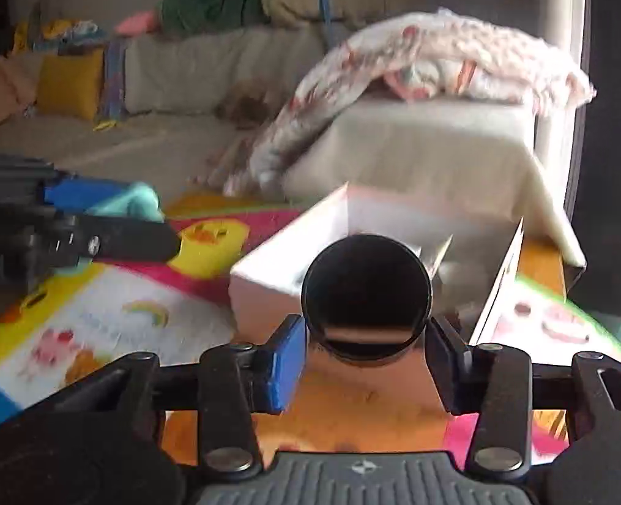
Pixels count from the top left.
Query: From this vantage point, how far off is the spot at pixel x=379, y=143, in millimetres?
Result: ~546 millimetres
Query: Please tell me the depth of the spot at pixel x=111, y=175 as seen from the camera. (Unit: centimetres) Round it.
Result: ~97 centimetres
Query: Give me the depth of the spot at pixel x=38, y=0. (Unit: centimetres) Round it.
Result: ~181 centimetres
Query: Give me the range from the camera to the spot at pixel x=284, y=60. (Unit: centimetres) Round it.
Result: ~120 centimetres
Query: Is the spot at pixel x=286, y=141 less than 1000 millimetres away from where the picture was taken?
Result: yes
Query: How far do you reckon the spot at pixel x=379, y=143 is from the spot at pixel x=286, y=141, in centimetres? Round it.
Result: ~16 centimetres
